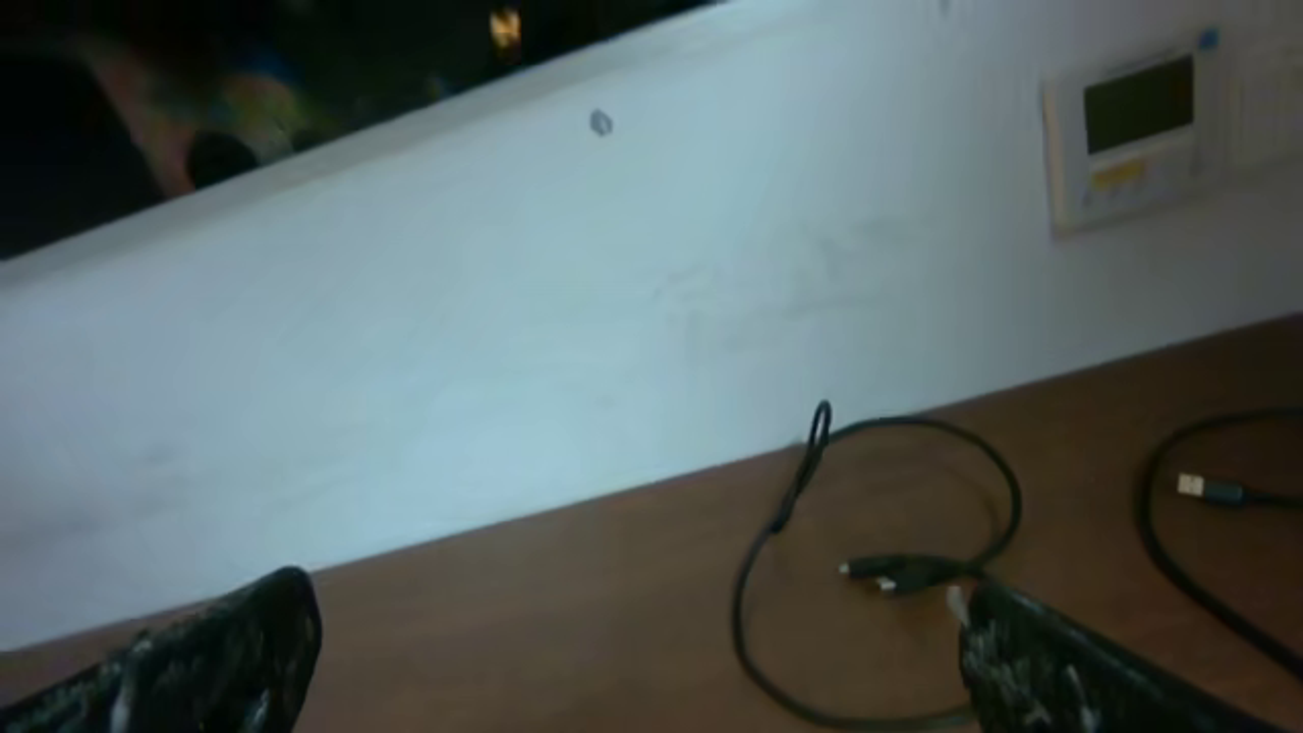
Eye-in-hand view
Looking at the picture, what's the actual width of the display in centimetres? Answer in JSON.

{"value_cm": 5.2}

